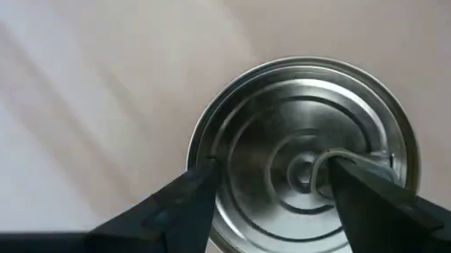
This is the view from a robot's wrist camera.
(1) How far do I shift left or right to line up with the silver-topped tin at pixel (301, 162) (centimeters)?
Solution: right 1.4 centimeters
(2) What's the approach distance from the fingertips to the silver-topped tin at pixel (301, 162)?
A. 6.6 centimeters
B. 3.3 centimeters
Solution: B. 3.3 centimeters
